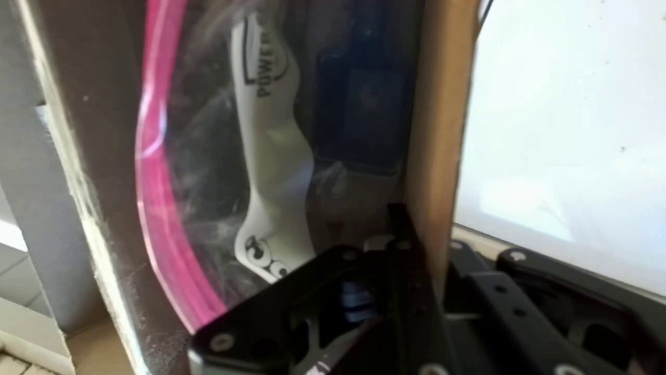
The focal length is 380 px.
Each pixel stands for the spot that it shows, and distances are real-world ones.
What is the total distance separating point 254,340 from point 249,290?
0.293 ft

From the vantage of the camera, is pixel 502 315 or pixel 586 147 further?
pixel 586 147

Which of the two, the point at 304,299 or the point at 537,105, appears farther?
the point at 537,105

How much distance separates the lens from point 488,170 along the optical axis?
45.1 centimetres

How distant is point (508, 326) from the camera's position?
0.273 feet

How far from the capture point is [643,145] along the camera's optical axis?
0.40m

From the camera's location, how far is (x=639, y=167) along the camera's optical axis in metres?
0.41

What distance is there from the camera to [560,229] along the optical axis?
464 millimetres

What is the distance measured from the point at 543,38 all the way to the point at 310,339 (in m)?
0.40

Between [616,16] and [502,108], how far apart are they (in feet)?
0.41

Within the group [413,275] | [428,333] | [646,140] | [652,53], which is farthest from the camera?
[646,140]

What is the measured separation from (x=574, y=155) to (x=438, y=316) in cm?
41.6

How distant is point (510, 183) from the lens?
0.45 metres

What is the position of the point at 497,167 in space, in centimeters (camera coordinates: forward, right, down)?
(44.7, 19.0, -2.6)

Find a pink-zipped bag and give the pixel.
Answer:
[161,157]

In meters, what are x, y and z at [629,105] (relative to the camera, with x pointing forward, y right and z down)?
(0.385, 0.297, -0.085)

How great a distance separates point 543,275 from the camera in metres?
0.11

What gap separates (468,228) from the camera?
1.629 feet
